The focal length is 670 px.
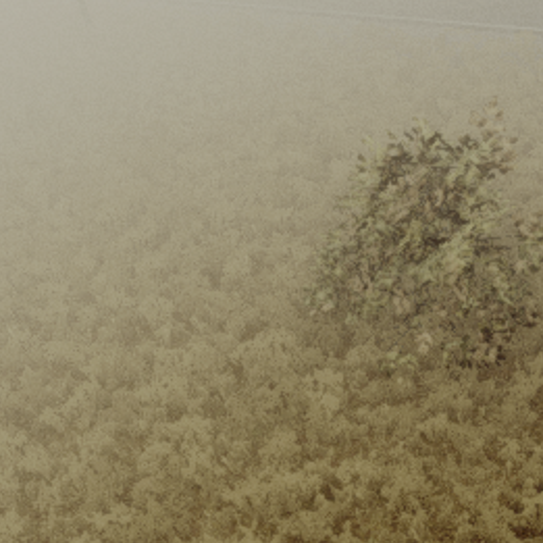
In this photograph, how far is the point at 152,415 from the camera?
32.4 ft

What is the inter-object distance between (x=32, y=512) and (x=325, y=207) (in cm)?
821

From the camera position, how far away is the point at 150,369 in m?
11.1

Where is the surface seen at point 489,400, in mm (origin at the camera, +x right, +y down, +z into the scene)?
(3099, 1842, 9003)

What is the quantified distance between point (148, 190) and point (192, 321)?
487 centimetres

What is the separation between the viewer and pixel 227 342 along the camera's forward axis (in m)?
10.9

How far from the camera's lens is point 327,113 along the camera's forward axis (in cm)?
1829

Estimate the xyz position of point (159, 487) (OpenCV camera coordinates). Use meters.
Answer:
(-1.38, 2.75, 8.29)

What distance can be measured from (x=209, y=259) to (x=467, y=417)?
6.12 m

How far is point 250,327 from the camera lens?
1158 centimetres

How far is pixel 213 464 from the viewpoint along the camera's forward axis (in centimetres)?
910

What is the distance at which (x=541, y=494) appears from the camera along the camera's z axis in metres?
7.06

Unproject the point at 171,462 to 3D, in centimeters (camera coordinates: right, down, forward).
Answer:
(-124, 247, 842)

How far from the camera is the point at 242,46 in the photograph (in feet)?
83.1

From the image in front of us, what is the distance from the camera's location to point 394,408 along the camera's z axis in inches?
347

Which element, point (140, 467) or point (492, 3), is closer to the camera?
point (140, 467)

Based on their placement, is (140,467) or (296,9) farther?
(296,9)

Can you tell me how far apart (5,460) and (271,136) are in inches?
444

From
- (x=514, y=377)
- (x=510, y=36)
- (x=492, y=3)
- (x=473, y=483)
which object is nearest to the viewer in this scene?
(x=473, y=483)

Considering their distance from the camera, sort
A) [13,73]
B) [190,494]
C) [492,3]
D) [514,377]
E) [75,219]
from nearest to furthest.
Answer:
[190,494] < [514,377] < [75,219] < [492,3] < [13,73]

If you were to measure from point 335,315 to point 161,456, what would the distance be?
370 cm

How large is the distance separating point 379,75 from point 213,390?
12603 mm

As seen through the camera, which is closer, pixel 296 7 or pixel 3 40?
pixel 296 7
